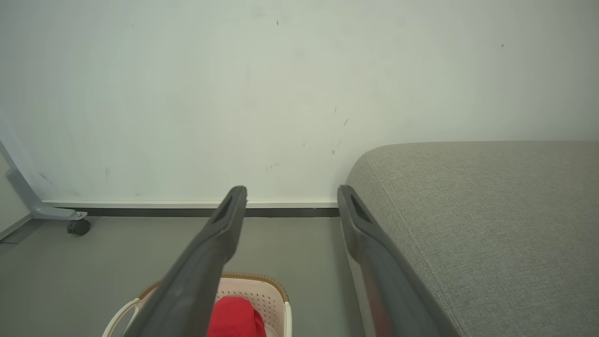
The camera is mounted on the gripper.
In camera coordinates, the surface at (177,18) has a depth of 20 inches.
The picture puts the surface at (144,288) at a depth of 23 inches.
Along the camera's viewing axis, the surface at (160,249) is 27 inches out.
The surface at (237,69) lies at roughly 22 inches from the camera.
